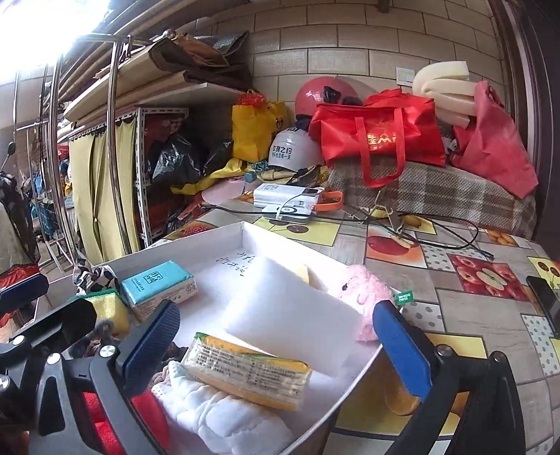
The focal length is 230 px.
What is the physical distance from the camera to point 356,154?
1.951 ft

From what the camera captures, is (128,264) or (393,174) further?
(393,174)

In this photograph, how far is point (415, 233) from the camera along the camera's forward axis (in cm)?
41.6

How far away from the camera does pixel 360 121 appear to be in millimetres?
581

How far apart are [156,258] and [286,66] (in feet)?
3.37

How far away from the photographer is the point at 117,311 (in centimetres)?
15.2

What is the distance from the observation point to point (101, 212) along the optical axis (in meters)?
1.03

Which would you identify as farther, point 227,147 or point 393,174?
point 227,147

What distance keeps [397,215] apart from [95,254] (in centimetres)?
169.2

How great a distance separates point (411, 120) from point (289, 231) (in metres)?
0.47

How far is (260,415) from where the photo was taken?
0.310 ft

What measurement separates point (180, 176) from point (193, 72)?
1.404ft

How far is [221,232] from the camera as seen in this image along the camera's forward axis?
0.32 metres

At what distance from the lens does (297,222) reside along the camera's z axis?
0.45 metres

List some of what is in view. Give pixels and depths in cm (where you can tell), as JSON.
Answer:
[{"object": "tray", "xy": [277, 239], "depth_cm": 29.5}, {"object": "pink plush", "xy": [365, 292], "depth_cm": 18.1}, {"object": "yellow packaged sponge", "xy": [247, 374], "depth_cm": 10.6}, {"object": "white foam block", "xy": [294, 314]}, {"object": "phone", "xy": [550, 307]}, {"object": "white cloth", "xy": [219, 419], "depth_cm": 8.5}]

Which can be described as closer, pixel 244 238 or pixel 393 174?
pixel 244 238

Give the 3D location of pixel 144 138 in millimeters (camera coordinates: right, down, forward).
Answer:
(-571, -380, 802)

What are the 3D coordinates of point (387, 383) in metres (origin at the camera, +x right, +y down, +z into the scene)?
(0.089, 0.127, 0.142)
